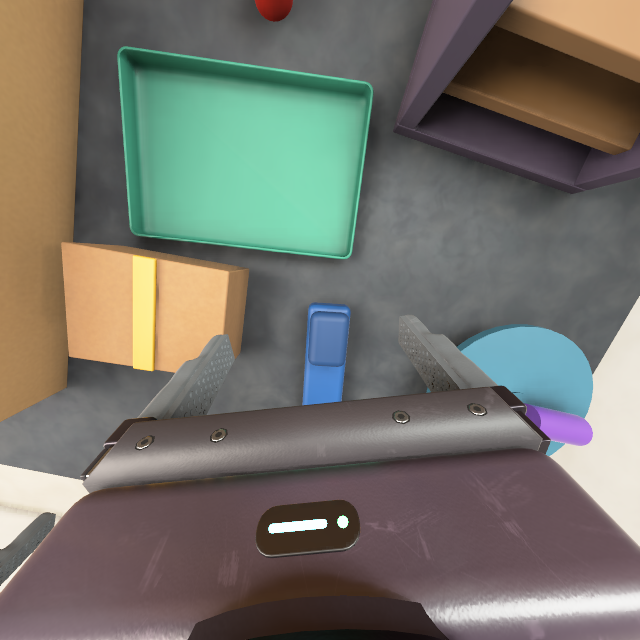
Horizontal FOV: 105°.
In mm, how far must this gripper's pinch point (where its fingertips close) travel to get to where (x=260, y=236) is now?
200

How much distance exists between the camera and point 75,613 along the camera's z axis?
0.04 m

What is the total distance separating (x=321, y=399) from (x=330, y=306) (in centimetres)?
13.0

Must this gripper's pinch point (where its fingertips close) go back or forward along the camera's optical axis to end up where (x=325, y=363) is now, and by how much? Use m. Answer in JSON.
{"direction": "forward", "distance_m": 0.140}

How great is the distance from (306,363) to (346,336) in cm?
7.0

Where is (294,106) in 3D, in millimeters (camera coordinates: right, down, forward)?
(-29, -240, 277)

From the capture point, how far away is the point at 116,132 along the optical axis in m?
0.28

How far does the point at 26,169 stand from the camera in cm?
24.3

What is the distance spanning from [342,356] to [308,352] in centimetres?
4.3

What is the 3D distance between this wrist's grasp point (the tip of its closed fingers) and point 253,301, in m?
0.19

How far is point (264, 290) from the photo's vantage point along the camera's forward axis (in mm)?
329

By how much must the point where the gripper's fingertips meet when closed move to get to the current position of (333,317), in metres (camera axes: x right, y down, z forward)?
(0.019, -0.015, 0.127)

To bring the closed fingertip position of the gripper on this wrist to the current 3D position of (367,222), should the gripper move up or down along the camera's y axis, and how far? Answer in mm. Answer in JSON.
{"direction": "up", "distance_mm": 135}

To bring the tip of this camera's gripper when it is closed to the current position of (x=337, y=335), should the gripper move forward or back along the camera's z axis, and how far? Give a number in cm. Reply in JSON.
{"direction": "forward", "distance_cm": 13.0}

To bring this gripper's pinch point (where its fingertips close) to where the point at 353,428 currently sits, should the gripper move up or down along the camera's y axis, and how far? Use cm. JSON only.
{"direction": "down", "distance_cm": 1.7}

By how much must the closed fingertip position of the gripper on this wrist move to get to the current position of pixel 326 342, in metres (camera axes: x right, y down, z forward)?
(0.011, 0.015, 0.132)

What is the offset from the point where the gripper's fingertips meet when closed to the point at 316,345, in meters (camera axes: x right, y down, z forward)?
(-0.001, 0.019, 0.133)

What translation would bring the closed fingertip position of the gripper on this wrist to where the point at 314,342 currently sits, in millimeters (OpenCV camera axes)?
(-3, 15, 133)

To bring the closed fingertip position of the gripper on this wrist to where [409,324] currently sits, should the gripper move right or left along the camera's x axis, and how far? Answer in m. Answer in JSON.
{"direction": "right", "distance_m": 0.056}

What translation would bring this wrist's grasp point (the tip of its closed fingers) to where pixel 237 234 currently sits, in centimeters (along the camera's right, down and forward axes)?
(-10.0, -11.9, 14.5)
